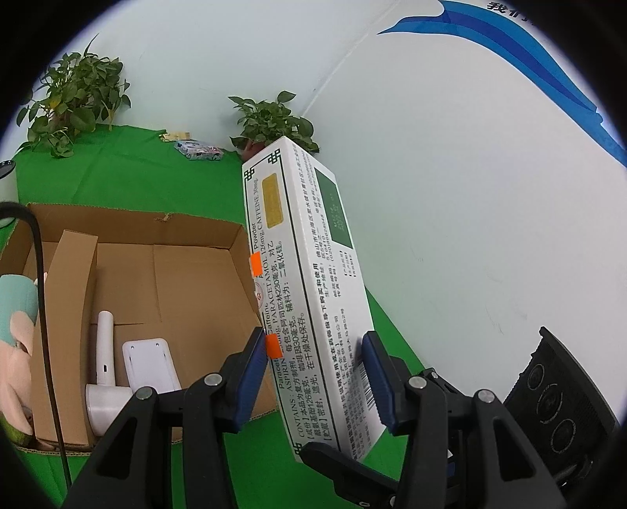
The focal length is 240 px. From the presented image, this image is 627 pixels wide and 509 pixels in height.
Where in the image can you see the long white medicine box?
(298, 243)

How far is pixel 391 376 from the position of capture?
80mm

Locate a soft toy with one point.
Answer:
(16, 333)

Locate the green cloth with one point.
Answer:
[118,168]

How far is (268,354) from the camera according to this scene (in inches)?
4.29

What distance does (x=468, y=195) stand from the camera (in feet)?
1.822

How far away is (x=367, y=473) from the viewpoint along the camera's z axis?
0.064 meters

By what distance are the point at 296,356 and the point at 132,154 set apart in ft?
2.805

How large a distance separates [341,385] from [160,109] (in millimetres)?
1200

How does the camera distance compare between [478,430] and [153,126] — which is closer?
[478,430]

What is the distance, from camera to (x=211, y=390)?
2.68 inches

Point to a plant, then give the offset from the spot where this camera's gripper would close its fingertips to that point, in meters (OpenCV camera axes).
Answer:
(267, 121), offset (-0.205, -0.663, 0.730)

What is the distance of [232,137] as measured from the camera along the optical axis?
101.9 cm

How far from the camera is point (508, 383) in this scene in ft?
1.448

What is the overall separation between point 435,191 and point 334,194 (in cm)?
62.1

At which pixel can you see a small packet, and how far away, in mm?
(198, 151), 759 mm

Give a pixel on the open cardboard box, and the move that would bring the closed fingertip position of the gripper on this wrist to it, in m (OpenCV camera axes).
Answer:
(129, 213), offset (-0.313, -0.131, 0.178)

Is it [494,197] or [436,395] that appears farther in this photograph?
[494,197]

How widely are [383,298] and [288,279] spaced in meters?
0.690

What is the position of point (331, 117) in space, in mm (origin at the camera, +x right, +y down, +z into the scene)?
(71, -696, 932)

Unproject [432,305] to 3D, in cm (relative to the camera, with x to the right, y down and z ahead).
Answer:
(33.6, 10.0, 63.2)

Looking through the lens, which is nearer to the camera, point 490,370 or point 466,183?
point 490,370

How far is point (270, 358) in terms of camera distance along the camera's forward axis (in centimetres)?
10.8
